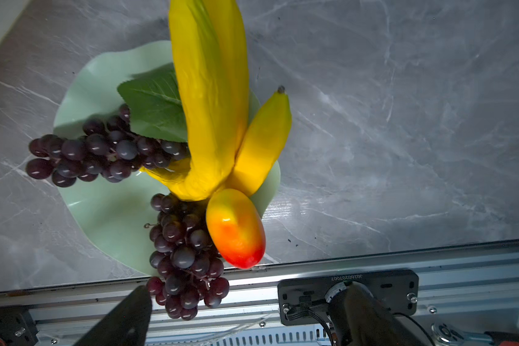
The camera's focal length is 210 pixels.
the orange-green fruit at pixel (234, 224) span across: 43 millimeters
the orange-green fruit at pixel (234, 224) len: 70 millimeters
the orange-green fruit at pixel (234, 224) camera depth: 162 millimeters
